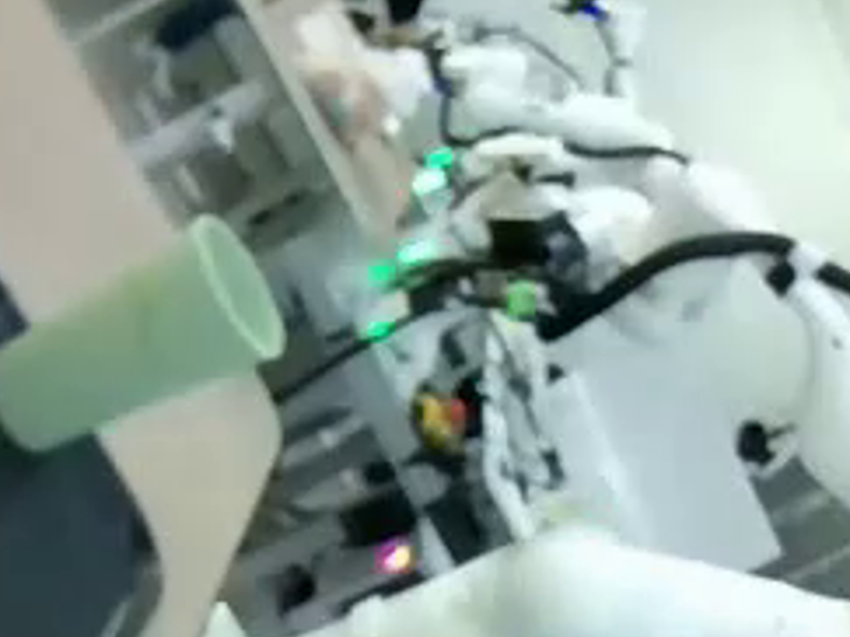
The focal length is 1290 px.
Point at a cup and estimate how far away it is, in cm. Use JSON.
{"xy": [187, 323], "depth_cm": 68.7}
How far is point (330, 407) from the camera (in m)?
2.73
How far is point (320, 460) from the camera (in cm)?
285.5
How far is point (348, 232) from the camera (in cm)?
270.0
